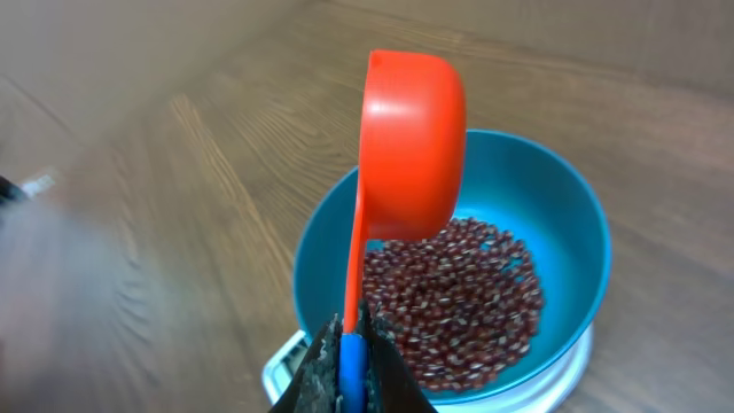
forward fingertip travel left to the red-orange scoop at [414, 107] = 0.029 metres
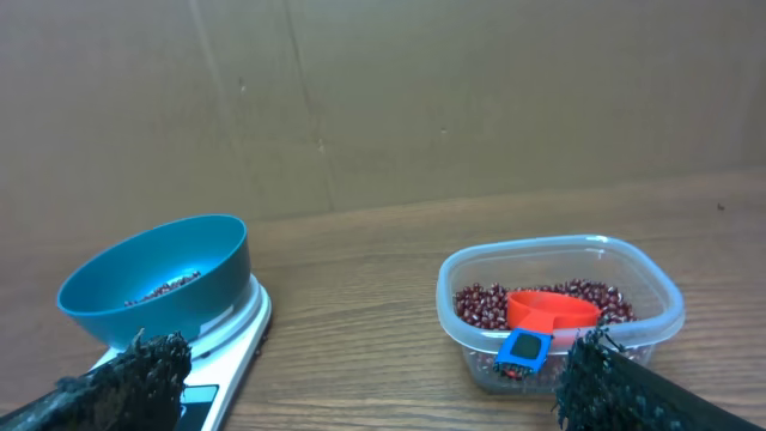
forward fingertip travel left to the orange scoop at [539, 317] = 0.132 metres
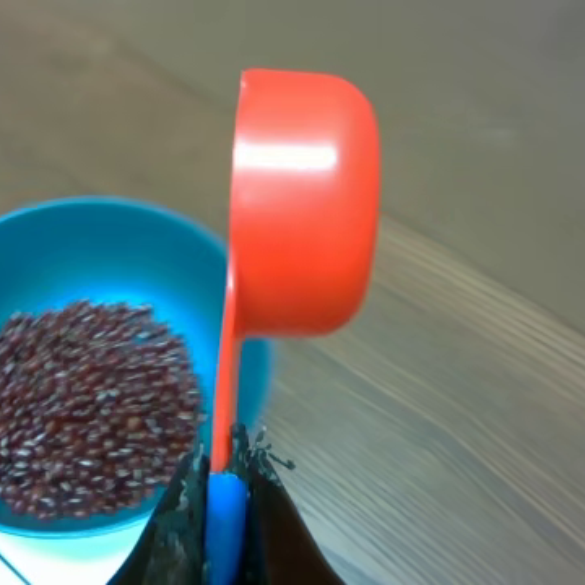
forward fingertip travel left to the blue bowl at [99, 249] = 0.209 metres
